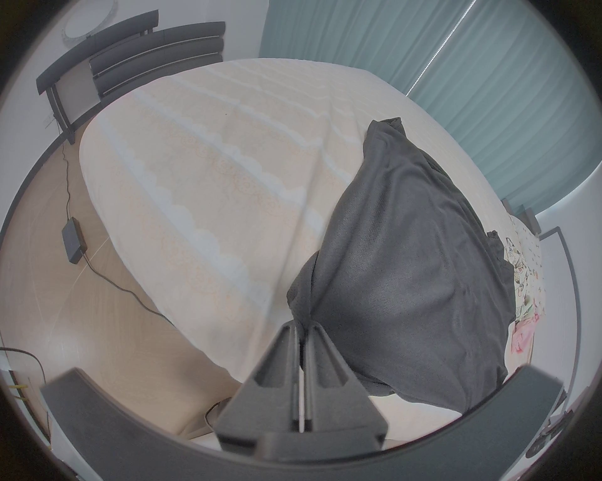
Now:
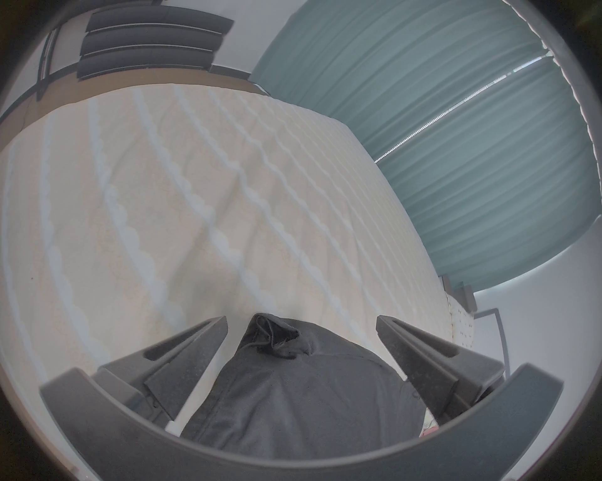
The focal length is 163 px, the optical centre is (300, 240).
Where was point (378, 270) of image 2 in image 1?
[435, 151]
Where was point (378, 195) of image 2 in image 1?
[418, 114]
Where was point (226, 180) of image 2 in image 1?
[324, 91]
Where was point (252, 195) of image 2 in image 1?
[341, 98]
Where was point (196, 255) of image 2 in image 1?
[332, 111]
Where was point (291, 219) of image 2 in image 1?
[367, 109]
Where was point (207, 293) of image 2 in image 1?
[345, 124]
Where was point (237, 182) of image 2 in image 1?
[330, 93]
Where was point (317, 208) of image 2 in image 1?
[378, 108]
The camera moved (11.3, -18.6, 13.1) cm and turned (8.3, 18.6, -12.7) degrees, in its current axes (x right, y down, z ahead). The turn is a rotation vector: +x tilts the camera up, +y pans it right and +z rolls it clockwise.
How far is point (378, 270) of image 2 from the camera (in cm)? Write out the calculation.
In image 1: (435, 151)
Lens distortion: too large to triangulate
Depth ≈ 34.9 cm
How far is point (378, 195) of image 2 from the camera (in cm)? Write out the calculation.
In image 1: (418, 114)
Lens distortion: too large to triangulate
Depth ≈ 62.8 cm
